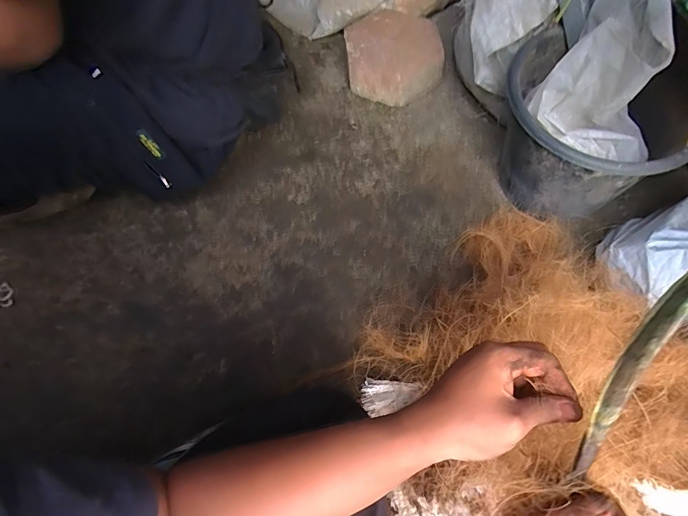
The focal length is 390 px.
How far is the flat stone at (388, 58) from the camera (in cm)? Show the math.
Opposite edges: (346, 58), (444, 58)
Physical size ~ 20.1 cm
Apparent size = 444 - 346 = 98 px
Depth = focal length * physical size / apparent size = 390 * 20.1 / 98 = 80.0 cm
